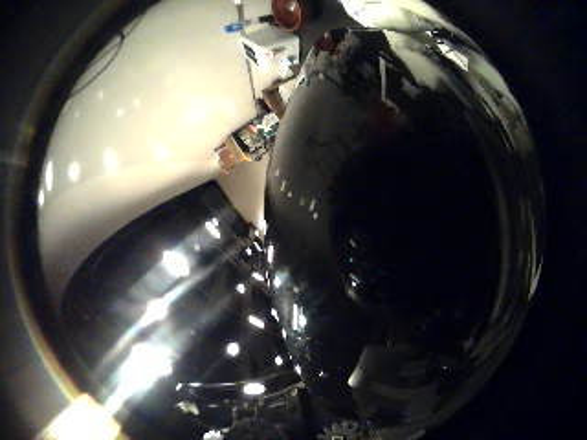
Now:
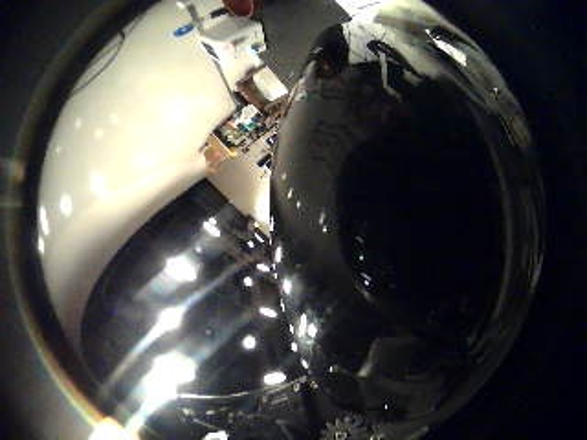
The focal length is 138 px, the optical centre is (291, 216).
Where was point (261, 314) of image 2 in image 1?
[249, 323]
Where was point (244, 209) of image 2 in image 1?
[248, 217]
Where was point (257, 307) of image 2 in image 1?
[247, 314]
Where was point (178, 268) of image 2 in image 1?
[175, 263]
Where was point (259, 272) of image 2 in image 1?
[253, 280]
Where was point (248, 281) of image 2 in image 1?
[241, 288]
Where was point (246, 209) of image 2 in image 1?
[250, 217]
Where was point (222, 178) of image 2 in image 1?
[232, 182]
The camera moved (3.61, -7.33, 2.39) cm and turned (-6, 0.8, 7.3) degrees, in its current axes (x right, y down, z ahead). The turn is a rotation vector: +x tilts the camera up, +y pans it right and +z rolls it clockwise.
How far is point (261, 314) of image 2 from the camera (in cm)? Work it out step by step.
In image 1: (249, 323)
Lens distortion: too large to triangulate
Depth ~ 338.4 cm
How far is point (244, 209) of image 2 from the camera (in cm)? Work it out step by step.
In image 1: (248, 217)
Lens distortion: small
Corrected for the turn = (248, 217) rotated by (6, -0.8, -7.3) degrees = (245, 208)
Disparity in x = 245 - 244 = 1 px, too small to triangulate
Depth ~ 590.6 cm
